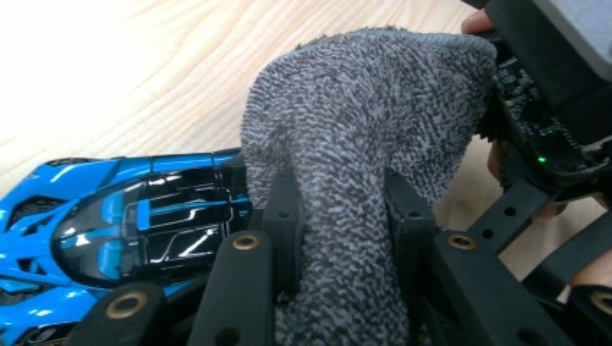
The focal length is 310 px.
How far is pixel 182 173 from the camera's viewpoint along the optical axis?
12.7cm

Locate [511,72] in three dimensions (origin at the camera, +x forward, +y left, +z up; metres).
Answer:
(0.112, -0.074, 0.036)

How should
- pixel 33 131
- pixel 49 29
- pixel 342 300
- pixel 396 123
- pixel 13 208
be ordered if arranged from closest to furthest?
pixel 342 300
pixel 396 123
pixel 13 208
pixel 33 131
pixel 49 29

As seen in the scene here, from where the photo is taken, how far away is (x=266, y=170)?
0.103 m

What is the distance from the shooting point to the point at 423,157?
0.327ft

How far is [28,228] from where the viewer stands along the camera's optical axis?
112mm

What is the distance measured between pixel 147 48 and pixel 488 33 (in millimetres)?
186

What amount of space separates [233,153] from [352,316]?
0.283 feet

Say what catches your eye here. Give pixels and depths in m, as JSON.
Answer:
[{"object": "blue toy car", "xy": [108, 232], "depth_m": 0.113}, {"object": "grey cloth", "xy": [361, 130], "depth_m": 0.086}]

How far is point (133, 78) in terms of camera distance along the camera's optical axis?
0.593 ft

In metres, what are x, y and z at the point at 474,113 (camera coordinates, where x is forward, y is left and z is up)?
(0.101, -0.054, 0.020)

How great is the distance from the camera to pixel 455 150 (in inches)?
4.10

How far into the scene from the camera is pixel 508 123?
0.111 metres

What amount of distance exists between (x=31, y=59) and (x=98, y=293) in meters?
0.149

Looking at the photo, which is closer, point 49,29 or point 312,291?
point 312,291

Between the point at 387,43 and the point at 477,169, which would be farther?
the point at 477,169

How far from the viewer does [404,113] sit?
96mm
